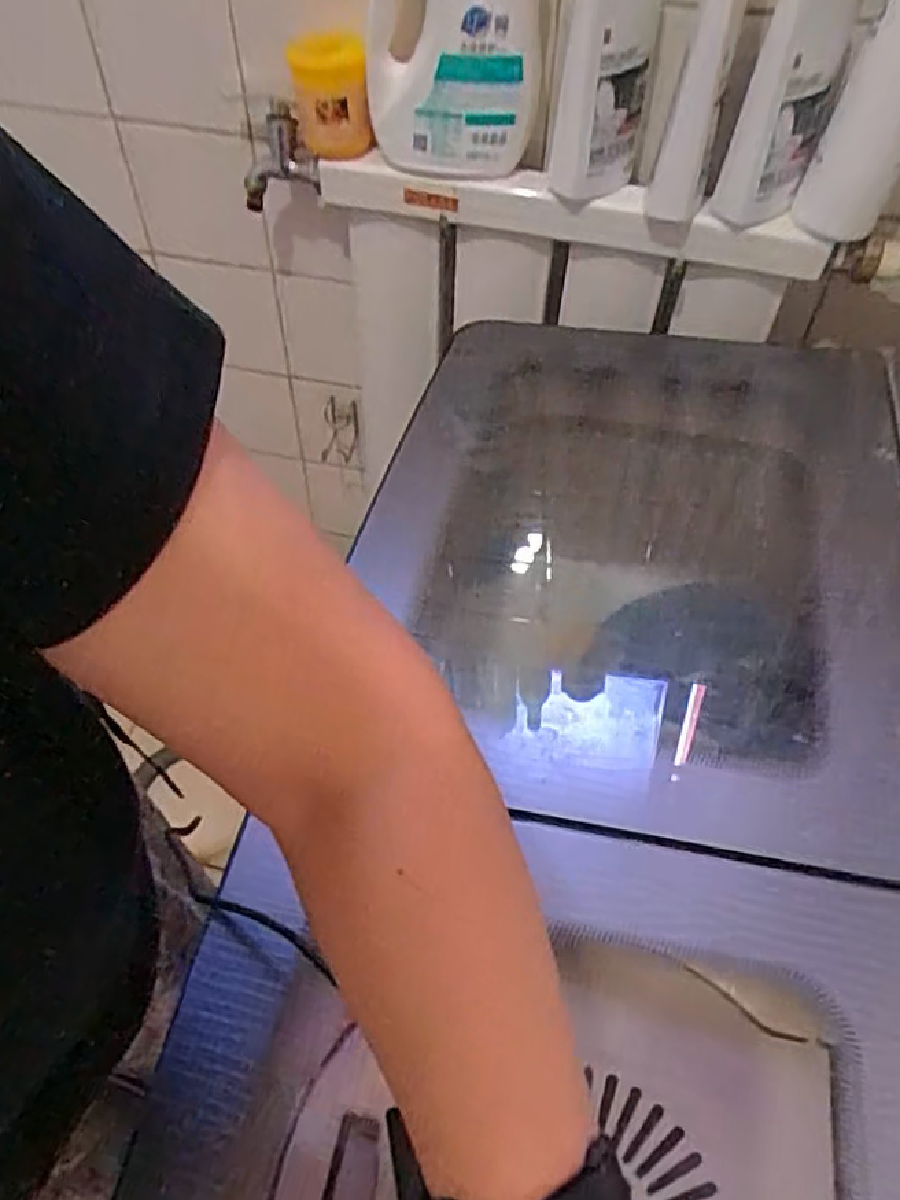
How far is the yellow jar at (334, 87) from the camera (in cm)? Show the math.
Edges: (323, 31), (336, 160)
Real span ≈ 12.5 cm
Span in the image = √((336 − 323)² + (160 − 31)²) = 130 px
Focal length ≈ 820 px
Depth = focal length × real span ÷ span in the image = 820 × 12.5 ÷ 130 = 78.8 cm
